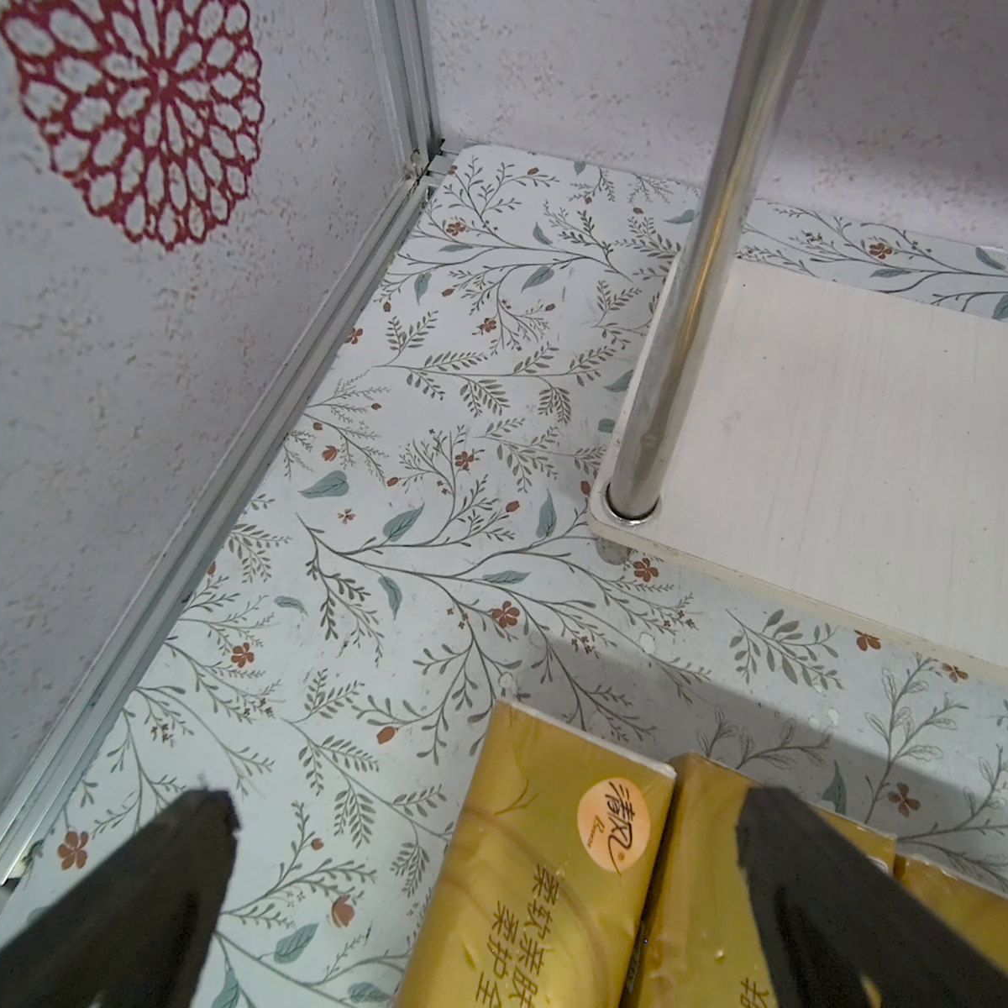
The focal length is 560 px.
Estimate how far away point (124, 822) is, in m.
0.307
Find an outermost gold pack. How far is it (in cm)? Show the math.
Pixel: (531, 921)
Edge pixels: (446, 852), (639, 916)
Apparent size = √((639 - 446)² + (916 - 852)²) = 203 px
Real size ≈ 7.8 cm
Distance = focal length · real size / apparent size = 560 · 7.8 / 203 = 21.5 cm
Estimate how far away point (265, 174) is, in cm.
41.4
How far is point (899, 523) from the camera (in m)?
0.281
